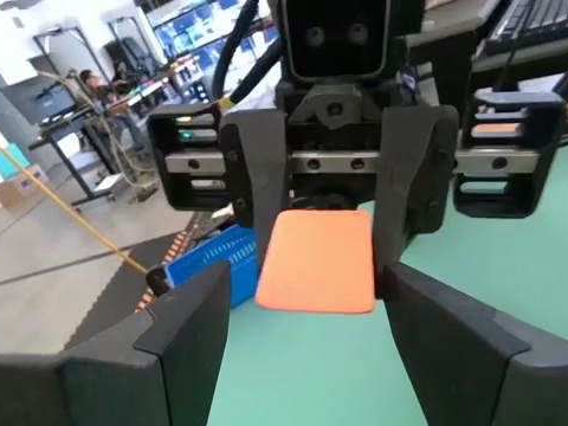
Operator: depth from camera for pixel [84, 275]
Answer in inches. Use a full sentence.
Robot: Pixel [84, 275] appears at a camera distance of 110.6 inches.
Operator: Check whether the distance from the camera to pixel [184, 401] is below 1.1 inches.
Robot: no
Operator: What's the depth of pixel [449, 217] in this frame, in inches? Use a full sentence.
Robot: Pixel [449, 217] has a depth from the camera of 19.6 inches.
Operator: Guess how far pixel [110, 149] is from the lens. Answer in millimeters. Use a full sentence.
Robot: From the viewpoint of this photo, pixel [110, 149] is 4324 millimeters away.
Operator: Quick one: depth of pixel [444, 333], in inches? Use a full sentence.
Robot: The camera sees pixel [444, 333] at a depth of 3.0 inches.
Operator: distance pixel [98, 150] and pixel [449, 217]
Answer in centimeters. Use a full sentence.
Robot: Pixel [98, 150] and pixel [449, 217] sit about 449.1 centimeters from each other.
